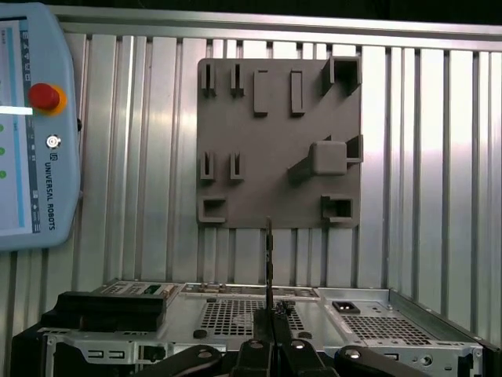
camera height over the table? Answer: 398 mm
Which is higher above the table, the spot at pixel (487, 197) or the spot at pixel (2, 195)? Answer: the spot at pixel (2, 195)
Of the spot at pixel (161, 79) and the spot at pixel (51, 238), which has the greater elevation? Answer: the spot at pixel (51, 238)
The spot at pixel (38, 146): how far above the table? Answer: 34 mm
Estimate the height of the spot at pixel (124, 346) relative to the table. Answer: 170 mm
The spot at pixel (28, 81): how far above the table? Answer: 33 mm
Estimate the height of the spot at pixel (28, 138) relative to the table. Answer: 33 mm
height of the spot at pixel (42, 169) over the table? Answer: 34 mm
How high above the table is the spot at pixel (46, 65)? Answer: 34 mm
